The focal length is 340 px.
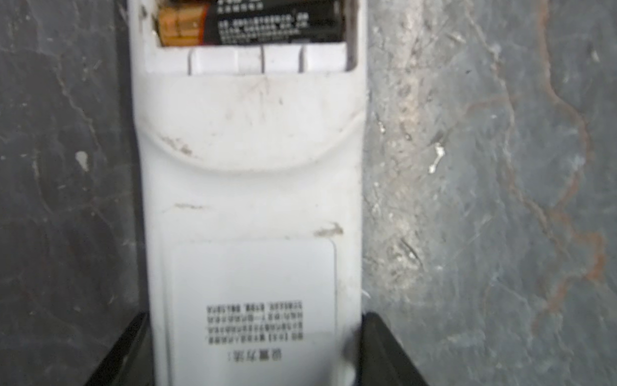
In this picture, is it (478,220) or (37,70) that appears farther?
(478,220)

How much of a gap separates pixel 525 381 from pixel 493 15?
104mm

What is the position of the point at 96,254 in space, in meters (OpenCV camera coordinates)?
(-0.063, 0.017, 0.094)

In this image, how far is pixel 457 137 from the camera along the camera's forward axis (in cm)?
10.5

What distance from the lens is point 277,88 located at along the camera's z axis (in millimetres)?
74

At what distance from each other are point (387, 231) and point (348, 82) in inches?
1.85

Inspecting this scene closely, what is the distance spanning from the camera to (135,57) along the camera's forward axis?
0.226ft

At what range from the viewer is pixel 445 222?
0.360 ft

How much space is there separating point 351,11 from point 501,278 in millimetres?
88

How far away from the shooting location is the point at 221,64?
7.4 centimetres

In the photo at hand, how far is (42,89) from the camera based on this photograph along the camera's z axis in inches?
3.23

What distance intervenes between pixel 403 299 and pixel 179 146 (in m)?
0.08

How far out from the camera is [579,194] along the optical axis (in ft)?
0.38

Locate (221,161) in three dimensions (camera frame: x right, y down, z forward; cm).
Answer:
(-2.0, -0.7, 7.6)

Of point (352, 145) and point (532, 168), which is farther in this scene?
point (532, 168)

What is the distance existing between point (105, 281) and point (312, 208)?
0.07 meters

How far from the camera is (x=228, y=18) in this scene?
7.2cm

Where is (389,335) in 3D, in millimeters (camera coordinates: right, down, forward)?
(18, 31, 89)

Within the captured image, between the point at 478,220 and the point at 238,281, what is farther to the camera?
the point at 478,220

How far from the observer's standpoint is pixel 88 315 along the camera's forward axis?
0.10 meters

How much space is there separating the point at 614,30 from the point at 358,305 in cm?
10.4
